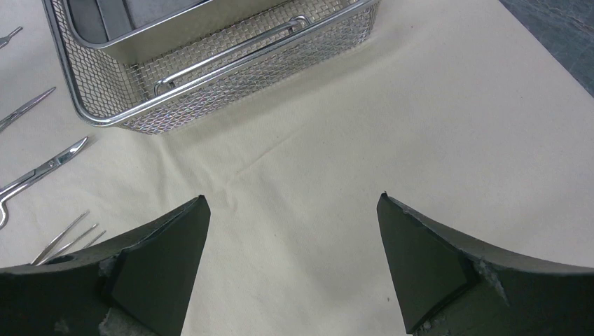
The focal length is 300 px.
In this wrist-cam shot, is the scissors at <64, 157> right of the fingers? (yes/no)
No
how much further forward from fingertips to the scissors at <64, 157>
111 mm
